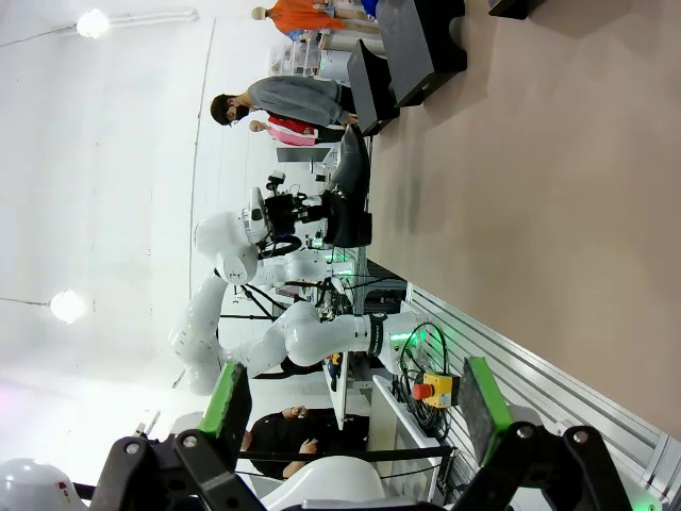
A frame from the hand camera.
> So how far is the point at column 598, row 39 from the point at column 57, row 15?
(A) 21.9ft
(B) 10.0ft
(A)
> How far does the point at column 38, row 457 lie from the point of view of this shot?
(A) 28.5ft
(B) 7.7ft
(C) 14.8ft
(D) 4.0ft
(B)
> Distance of the point at column 123, row 160 from the lens?
(A) 23.8ft
(B) 15.3ft
(B)
